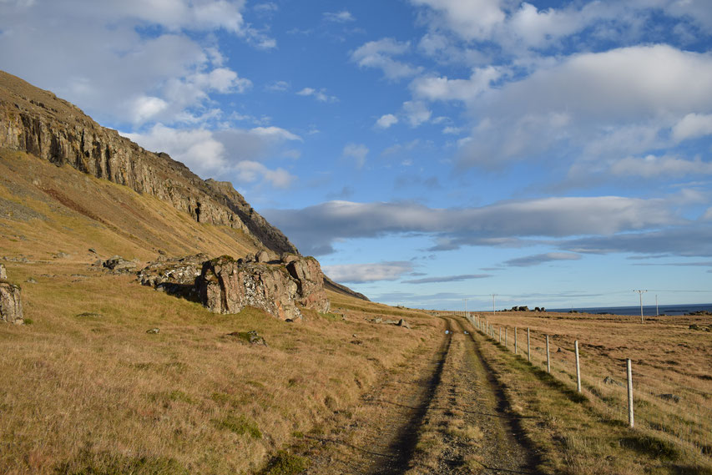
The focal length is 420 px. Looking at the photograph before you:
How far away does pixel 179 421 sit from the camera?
36.5ft

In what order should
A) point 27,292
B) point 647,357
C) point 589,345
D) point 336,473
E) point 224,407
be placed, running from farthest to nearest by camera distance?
point 589,345, point 647,357, point 27,292, point 224,407, point 336,473

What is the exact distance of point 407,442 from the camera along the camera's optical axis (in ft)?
40.2

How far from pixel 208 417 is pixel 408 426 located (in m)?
6.44

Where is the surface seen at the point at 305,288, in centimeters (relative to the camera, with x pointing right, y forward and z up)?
(-665, 5428, -665)

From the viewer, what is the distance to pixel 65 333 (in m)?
22.4

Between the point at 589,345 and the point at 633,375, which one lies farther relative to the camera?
the point at 589,345

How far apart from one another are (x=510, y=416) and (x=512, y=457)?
431 centimetres

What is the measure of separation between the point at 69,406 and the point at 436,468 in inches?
363

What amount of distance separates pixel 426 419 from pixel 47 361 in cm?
1298

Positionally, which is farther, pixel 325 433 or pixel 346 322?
pixel 346 322

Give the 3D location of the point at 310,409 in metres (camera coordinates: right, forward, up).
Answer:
(-1.66, 15.05, -6.23)

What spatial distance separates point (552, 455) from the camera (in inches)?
425

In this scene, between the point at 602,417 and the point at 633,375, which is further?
the point at 633,375

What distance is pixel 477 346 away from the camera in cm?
4197

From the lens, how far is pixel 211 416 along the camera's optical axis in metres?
12.0

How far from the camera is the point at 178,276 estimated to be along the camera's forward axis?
140 ft

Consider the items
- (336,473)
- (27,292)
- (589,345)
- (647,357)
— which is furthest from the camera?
(589,345)

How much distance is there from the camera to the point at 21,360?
1355 cm

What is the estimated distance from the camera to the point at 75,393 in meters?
11.4

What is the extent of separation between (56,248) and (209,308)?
55.6m

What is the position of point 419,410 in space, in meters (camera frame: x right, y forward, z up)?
(2.46, 16.12, -6.71)

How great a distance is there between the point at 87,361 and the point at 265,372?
690 centimetres
